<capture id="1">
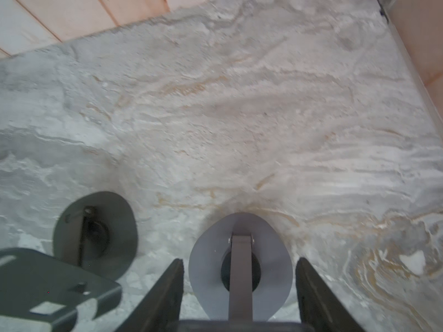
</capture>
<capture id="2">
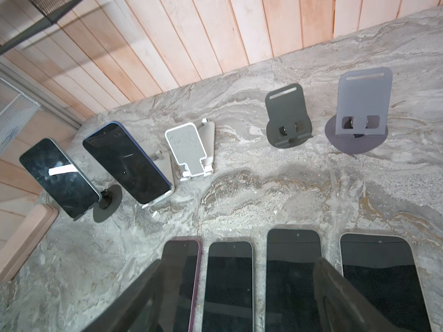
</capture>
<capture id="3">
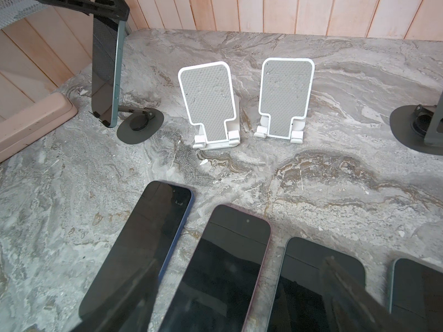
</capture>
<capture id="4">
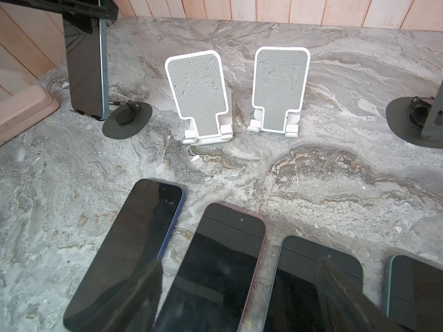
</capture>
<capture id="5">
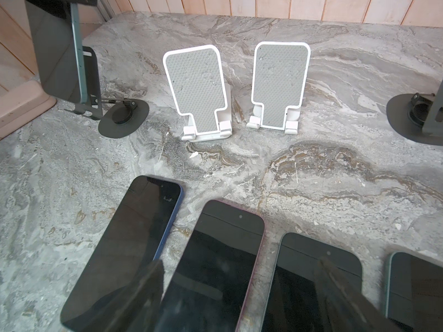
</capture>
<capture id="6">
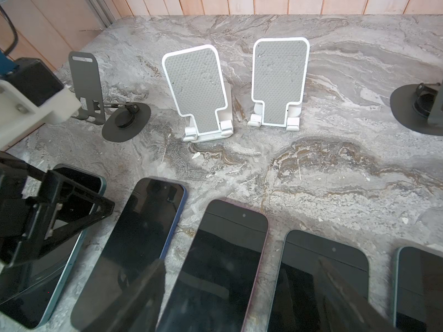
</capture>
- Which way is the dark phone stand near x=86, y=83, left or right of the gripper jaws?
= left
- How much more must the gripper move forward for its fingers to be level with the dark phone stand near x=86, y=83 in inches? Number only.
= 8.1
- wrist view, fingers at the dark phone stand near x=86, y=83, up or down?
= up
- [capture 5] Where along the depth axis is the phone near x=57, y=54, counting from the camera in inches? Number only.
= 8.9
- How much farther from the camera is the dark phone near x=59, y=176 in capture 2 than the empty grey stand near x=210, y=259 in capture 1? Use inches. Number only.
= 7.9
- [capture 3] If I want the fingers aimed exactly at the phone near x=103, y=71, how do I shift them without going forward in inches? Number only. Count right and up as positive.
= (-7.3, 3.0)
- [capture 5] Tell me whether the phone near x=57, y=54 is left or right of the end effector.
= left
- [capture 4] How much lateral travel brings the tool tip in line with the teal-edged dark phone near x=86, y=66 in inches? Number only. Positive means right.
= -7.6
